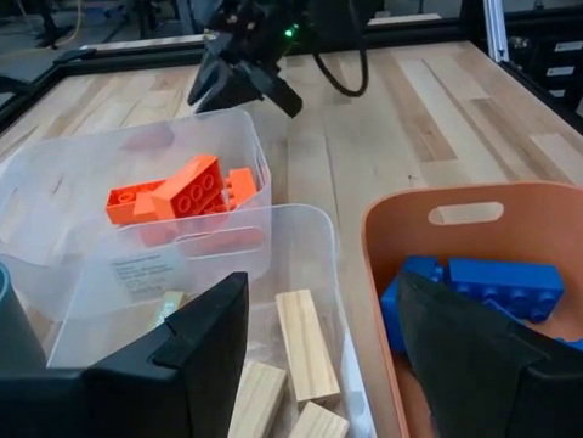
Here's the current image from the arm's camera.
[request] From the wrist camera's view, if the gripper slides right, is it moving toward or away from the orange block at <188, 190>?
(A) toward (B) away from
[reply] (B)
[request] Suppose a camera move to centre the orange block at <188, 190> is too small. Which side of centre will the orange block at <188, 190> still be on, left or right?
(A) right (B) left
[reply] (B)
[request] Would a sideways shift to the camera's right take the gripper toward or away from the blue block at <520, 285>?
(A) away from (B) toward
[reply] (B)
